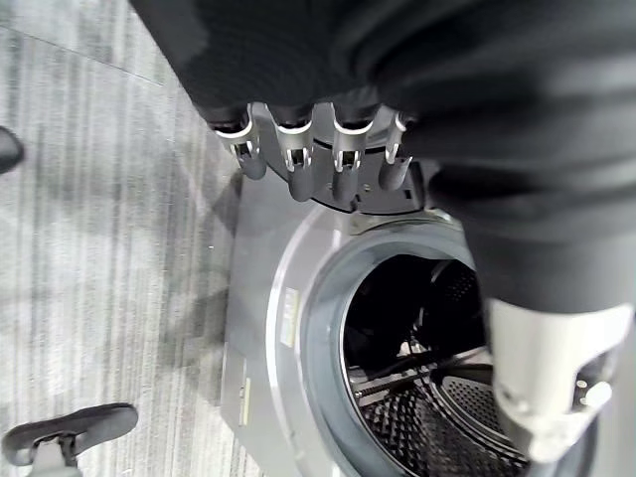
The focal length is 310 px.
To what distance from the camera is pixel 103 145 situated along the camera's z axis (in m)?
0.492

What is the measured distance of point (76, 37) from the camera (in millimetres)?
449

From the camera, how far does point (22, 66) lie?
420 mm

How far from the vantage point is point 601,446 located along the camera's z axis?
0.222 m

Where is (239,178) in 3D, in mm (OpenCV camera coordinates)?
(-174, -162, 634)

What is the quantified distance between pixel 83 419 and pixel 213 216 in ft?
1.267

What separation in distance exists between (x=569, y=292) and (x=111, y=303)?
622 millimetres

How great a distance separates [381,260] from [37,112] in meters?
0.528

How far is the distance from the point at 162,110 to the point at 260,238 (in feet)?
0.903

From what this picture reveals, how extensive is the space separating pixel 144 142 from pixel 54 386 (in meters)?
0.418

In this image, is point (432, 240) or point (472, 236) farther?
point (432, 240)

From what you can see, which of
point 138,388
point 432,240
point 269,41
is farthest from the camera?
point 138,388

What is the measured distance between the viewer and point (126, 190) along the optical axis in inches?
20.43

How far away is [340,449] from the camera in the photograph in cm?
39.8

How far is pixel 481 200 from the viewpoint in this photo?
0.212ft

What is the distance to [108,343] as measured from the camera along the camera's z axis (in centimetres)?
53.1

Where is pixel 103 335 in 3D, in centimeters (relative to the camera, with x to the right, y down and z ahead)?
(-37.2, 13.1, 52.4)

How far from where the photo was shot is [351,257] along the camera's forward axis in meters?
0.404

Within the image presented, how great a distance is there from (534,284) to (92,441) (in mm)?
633

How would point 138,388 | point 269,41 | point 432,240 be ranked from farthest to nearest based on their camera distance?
1. point 138,388
2. point 432,240
3. point 269,41

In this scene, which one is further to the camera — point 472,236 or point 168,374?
point 168,374

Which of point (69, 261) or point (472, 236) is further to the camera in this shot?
point (69, 261)

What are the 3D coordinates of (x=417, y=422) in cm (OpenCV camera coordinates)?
(20.4, 36.4, 68.5)
